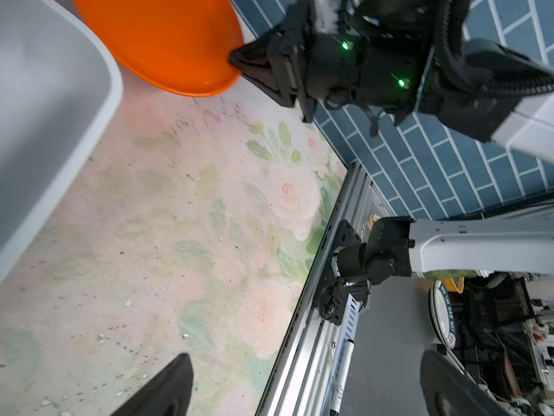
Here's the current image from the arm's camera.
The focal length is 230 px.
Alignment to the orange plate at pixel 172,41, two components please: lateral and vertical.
13.4cm to the left, 14.1cm up
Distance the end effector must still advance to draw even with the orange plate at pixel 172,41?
23.6cm
